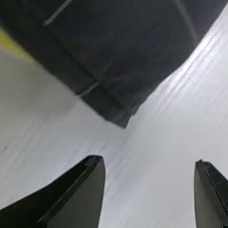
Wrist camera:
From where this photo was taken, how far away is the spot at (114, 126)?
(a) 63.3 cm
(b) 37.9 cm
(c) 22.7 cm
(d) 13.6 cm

(c) 22.7 cm

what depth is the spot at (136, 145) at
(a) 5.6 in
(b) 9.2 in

(b) 9.2 in

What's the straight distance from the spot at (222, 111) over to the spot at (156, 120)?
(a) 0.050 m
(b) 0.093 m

(a) 0.050 m

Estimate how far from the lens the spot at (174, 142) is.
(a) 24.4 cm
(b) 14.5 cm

(a) 24.4 cm

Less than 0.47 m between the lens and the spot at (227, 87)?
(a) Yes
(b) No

(a) Yes

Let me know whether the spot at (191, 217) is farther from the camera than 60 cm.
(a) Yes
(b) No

(b) No

